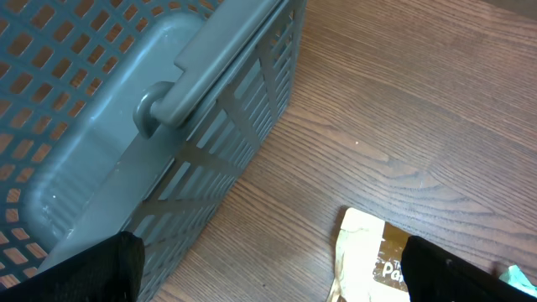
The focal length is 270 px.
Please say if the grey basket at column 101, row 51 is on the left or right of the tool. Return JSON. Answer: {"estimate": "left"}
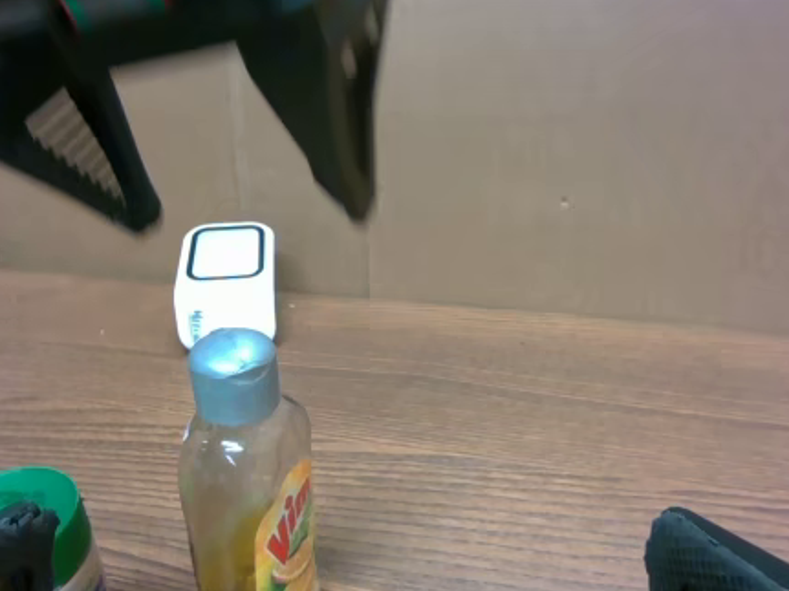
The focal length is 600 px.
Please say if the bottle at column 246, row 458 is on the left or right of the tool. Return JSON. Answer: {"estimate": "left"}
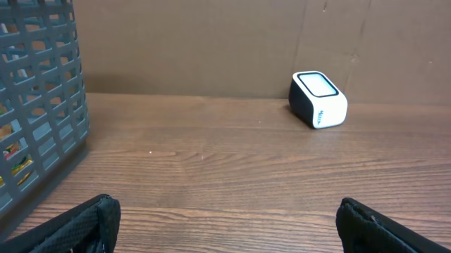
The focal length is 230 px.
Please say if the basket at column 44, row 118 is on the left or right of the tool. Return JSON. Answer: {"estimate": "left"}
